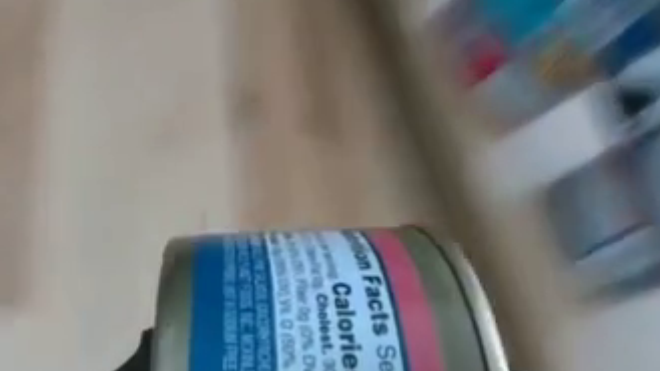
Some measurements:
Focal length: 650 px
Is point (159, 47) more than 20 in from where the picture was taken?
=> no
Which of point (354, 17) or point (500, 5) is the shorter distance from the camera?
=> Point (500, 5) is nearer.
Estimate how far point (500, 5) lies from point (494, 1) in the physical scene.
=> Somewhere around 0.2 in.
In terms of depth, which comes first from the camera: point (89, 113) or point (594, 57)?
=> Point (89, 113) is the nearer one.
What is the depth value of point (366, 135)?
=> 14.6 in from the camera.
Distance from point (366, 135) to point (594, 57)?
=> About 4.6 in, straight-line.
